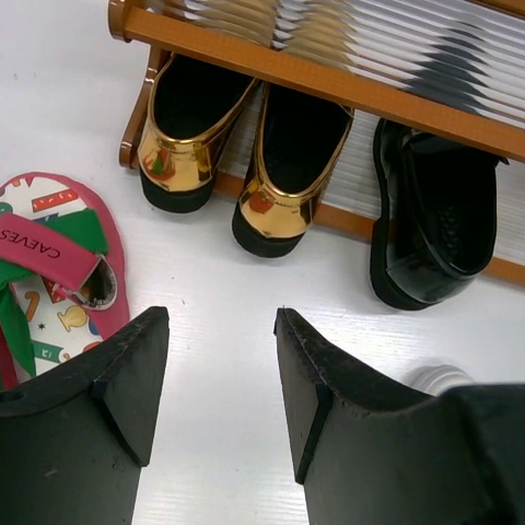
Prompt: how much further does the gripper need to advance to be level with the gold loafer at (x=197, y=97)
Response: approximately 9.9 inches

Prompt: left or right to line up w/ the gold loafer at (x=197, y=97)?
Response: left

